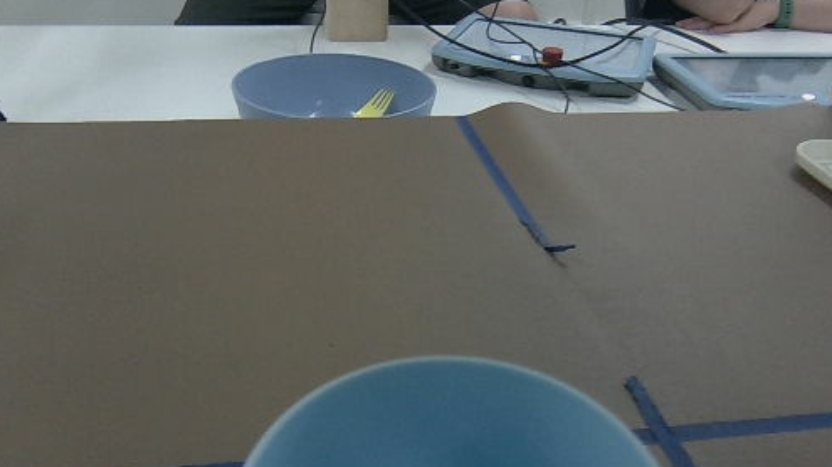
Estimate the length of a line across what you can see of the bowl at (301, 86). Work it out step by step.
True size: about 19.5 cm
Opposite edges: (232, 87), (434, 84)
Size in pixels = sqrt((434 - 232)^2 + (87 - 84)^2) = 202 px
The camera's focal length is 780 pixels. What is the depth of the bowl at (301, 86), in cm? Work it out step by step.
Distance from the camera = focal length * true size / size in pixels = 780 * 19.5 / 202 = 75.3 cm
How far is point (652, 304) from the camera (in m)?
0.44
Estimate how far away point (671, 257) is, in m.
0.49
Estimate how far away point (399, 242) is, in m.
0.49
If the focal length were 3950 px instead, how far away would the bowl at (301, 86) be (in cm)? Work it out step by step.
Distance from the camera = focal length * true size / size in pixels = 3950 * 19.5 / 202 = 381.3 cm
